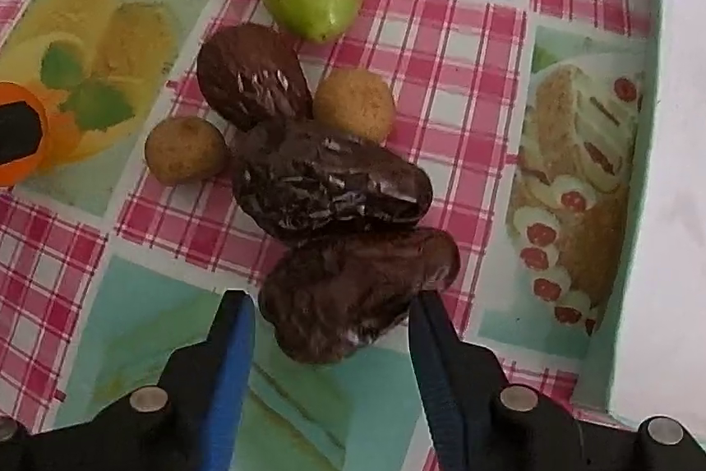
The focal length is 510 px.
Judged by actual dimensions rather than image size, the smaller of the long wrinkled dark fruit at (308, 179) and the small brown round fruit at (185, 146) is the small brown round fruit.
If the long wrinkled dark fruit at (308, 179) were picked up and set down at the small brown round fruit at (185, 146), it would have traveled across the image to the left.
